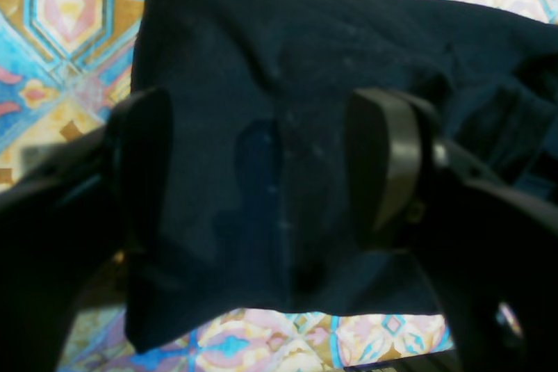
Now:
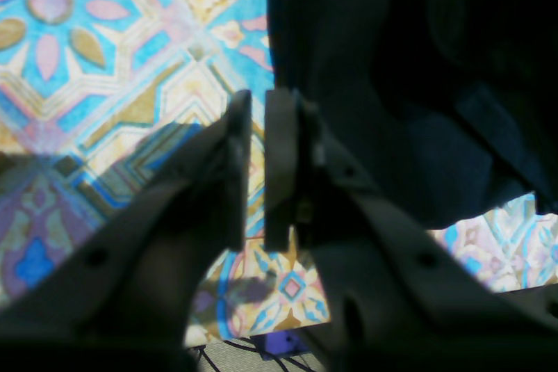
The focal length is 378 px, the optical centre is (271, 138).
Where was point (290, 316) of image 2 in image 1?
[392, 349]
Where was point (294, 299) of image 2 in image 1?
[395, 334]
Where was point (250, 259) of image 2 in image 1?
hidden
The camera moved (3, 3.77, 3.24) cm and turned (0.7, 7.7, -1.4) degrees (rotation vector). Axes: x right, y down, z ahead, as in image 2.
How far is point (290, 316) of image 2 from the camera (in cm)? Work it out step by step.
Same point in image 1: (392, 349)
Lens distortion: small
Without the rotation = (392, 349) rotated by (-0.7, -7.7, 1.4) degrees = (334, 350)
Shift in x = 334 - 290 = 44 px
Pixels from centre = 334 - 271 = 63 px
Depth = (focal length * move right - pixels from centre * move ahead) / shift = (378 * 3 - 63 * 3.24) / 44 = (1134 - 204.12) / 44 = 929.88 / 44 = 21.1 cm
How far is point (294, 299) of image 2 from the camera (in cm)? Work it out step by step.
Same point in image 1: (395, 334)
Lens distortion: small
Without the rotation = (395, 334) rotated by (-0.7, -7.7, 1.4) degrees = (337, 336)
Shift in x = 337 - 294 = 43 px
Pixels from centre = 337 - 271 = 66 px
Depth = (focal length * move right - pixels from centre * move ahead) / shift = (378 * 3 - 66 * 3.24) / 43 = (1134 - 213.84) / 43 = 920.16 / 43 = 21.4 cm
